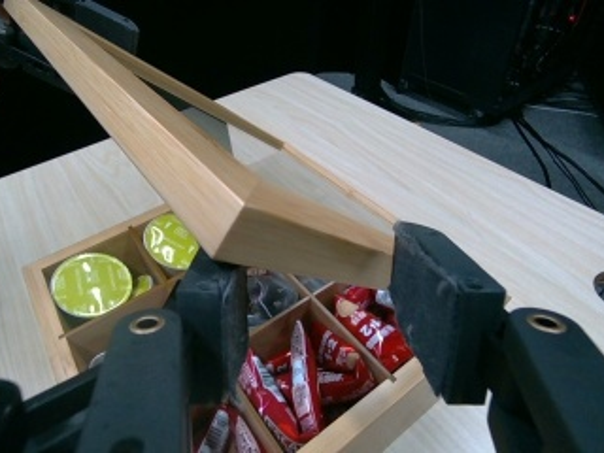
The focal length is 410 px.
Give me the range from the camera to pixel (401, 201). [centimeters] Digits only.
44.4
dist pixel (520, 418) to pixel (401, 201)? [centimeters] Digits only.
39.0
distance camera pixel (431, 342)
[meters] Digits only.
0.079
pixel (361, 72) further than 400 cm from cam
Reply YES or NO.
NO
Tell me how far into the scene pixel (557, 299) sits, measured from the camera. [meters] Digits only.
0.348
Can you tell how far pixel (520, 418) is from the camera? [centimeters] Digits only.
6.4
